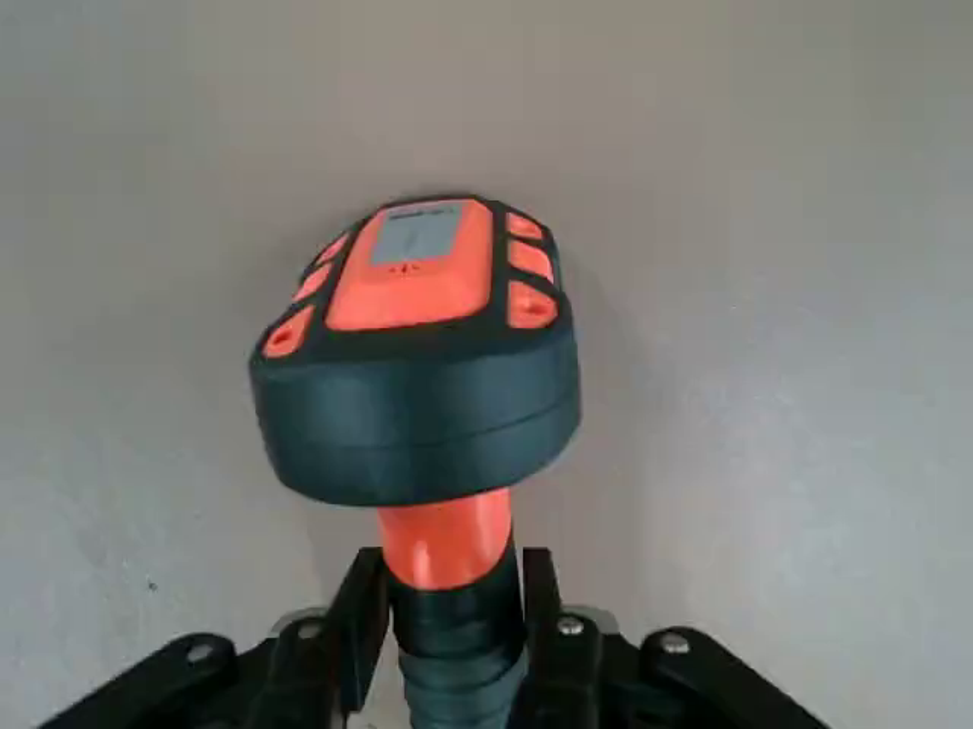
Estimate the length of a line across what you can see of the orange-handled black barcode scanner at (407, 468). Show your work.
True size ≈ 5.2 cm
Edge pixels: (284, 482), (559, 451)
Size in pixels = √((559 − 284)² + (482 − 451)²) = 277 px
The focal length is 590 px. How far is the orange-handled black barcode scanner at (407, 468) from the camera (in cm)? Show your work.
Depth = focal length × true size ÷ size in pixels = 590 × 5.2 ÷ 277 = 11.1 cm
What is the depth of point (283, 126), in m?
0.18
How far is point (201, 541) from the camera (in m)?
0.20
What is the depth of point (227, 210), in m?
0.18
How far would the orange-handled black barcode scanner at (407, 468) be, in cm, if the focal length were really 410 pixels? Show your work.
Depth = focal length × true size ÷ size in pixels = 410 × 5.2 ÷ 277 = 7.7 cm
